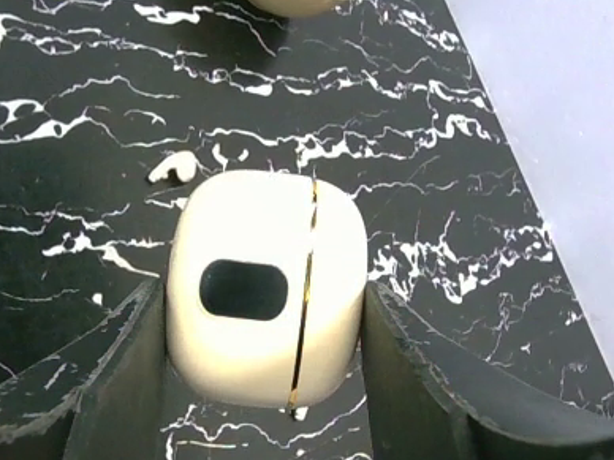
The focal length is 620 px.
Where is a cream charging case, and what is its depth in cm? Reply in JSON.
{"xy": [268, 271], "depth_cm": 13.1}
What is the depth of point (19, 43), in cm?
34.7
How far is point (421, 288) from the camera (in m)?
0.485
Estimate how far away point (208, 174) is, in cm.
39.6
